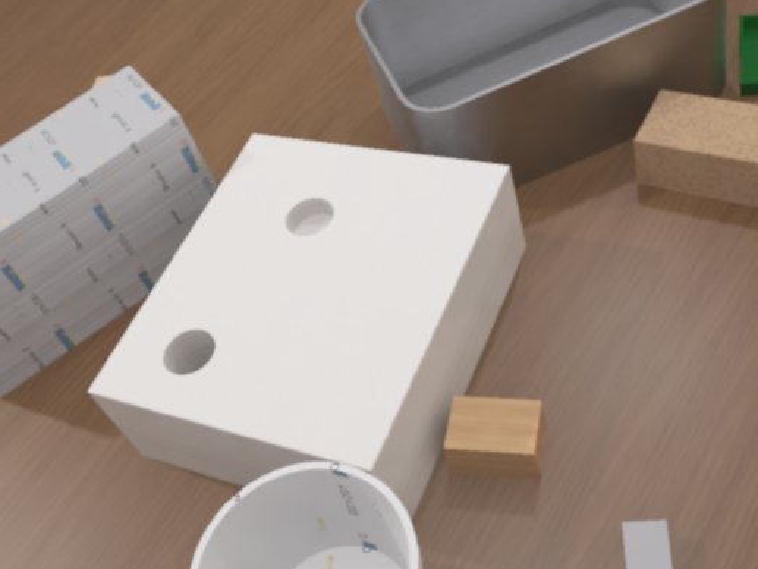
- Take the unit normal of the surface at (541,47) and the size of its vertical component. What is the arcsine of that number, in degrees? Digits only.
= 90
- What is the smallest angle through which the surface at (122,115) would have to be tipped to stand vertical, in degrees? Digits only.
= 90
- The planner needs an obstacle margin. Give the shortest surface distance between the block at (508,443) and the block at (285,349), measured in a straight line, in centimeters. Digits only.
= 0.5
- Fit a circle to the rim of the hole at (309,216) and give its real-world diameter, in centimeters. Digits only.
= 3.0
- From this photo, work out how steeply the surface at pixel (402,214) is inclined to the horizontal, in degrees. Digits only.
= 0
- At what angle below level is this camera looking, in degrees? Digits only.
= 49
